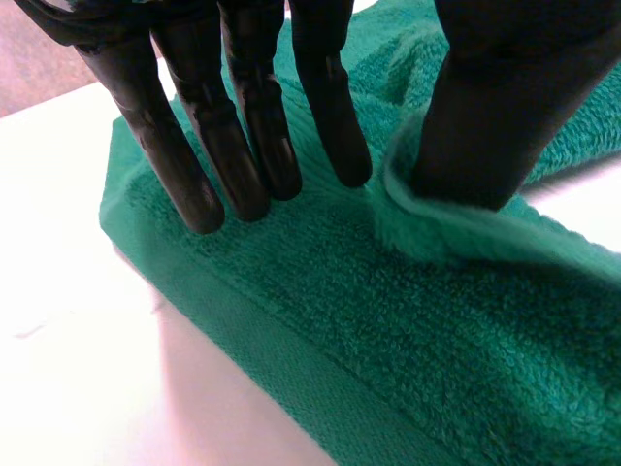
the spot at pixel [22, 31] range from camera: 53.4cm.
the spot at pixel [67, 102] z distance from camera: 53.4cm.
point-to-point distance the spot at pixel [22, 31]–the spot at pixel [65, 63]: 5.8cm.
